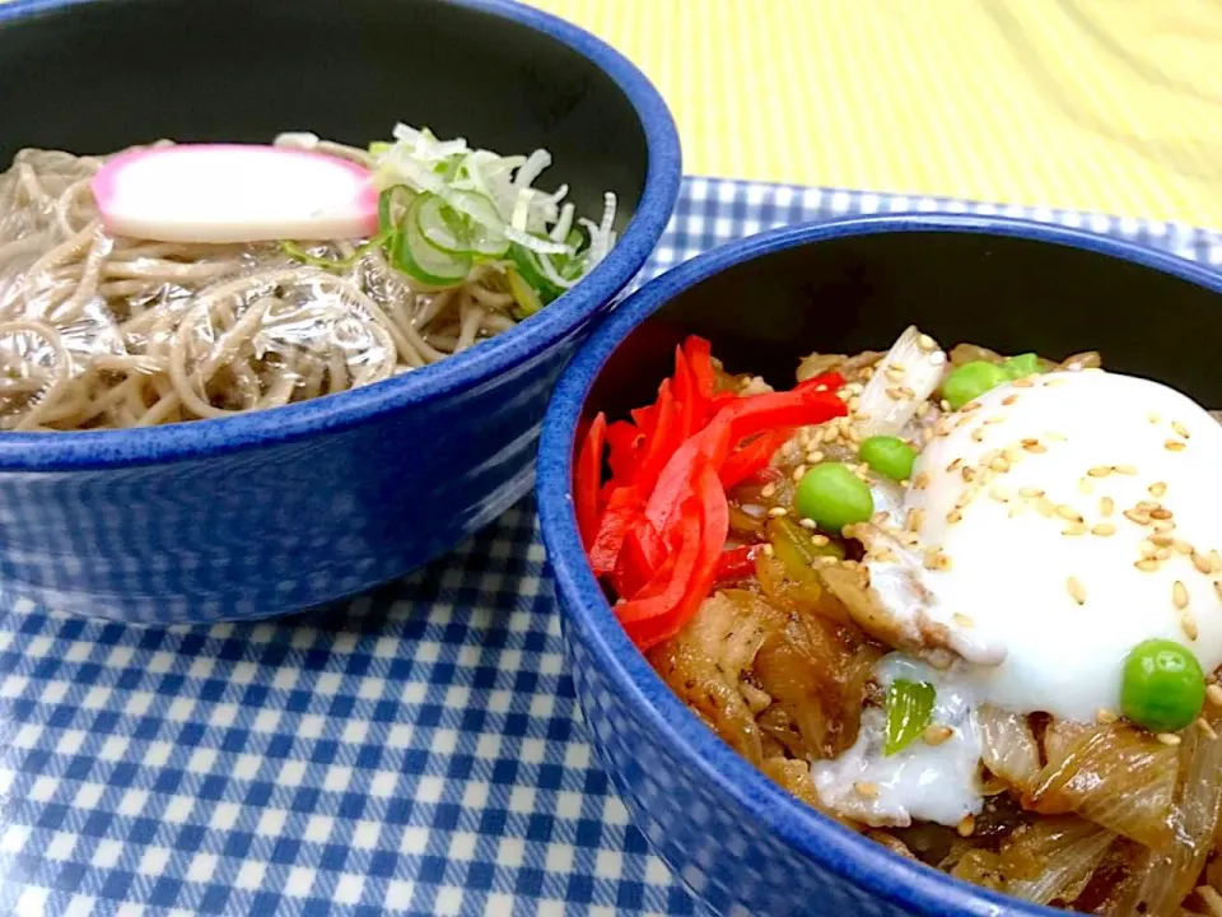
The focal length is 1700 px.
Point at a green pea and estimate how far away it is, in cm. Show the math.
Location: (1162, 685)
Opposite edges: (1156, 639), (1167, 731)
Apparent span = √((1167 − 1156)² + (731 − 639)²) = 93 px
True span ≈ 1.0 cm
Depth = focal length × true span ÷ apparent span = 1700 × 1.0 ÷ 93 = 18.3 cm
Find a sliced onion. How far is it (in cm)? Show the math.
Location: (900, 385)
Opposite edges: (863, 438), (927, 338)
Apparent span = √((927 − 863)² + (438 − 338)²) = 119 px
True span ≈ 1.7 cm
Depth = focal length × true span ÷ apparent span = 1700 × 1.7 ÷ 119 = 24.3 cm
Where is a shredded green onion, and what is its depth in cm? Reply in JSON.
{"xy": [906, 712], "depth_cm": 19.6}
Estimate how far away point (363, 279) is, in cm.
25.5
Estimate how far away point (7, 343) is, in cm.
24.0
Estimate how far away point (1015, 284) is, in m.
0.246
